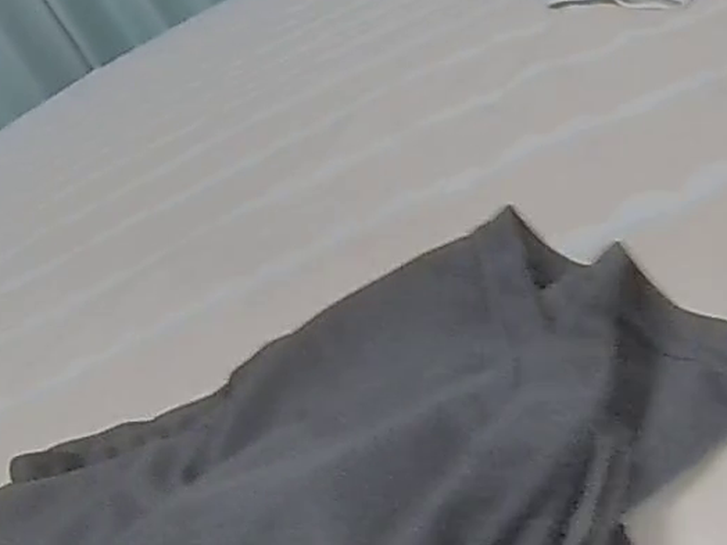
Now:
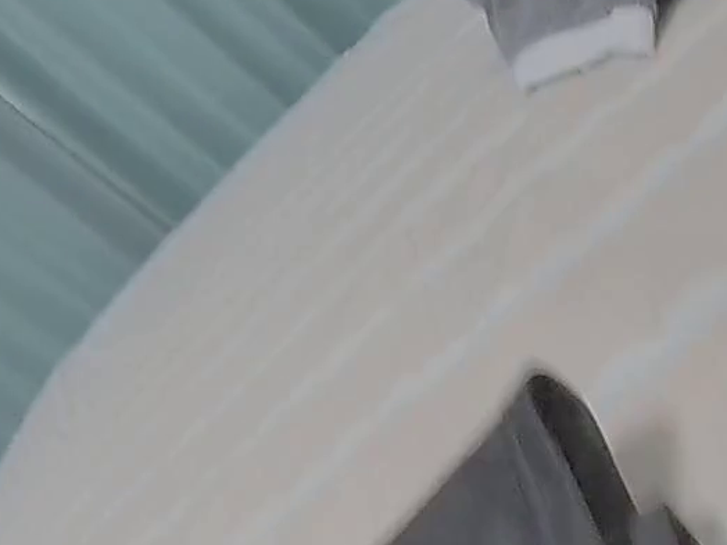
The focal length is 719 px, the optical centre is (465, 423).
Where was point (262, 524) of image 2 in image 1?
[224, 294]
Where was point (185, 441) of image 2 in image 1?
[121, 229]
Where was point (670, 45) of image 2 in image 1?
[704, 3]
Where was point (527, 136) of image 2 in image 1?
[553, 38]
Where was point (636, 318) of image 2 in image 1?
[658, 177]
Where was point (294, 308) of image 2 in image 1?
[271, 132]
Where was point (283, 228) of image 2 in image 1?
[256, 71]
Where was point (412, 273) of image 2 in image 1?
[418, 118]
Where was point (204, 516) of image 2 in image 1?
[145, 288]
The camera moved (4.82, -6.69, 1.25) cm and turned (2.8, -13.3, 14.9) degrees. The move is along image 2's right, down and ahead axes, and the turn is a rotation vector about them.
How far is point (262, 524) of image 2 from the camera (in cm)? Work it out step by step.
In image 1: (224, 294)
Lens distortion: too large to triangulate
Depth by eye ≈ 31.5 cm
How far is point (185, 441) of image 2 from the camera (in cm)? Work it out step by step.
In image 1: (121, 229)
Lens distortion: too large to triangulate
Depth by eye ≈ 46.4 cm
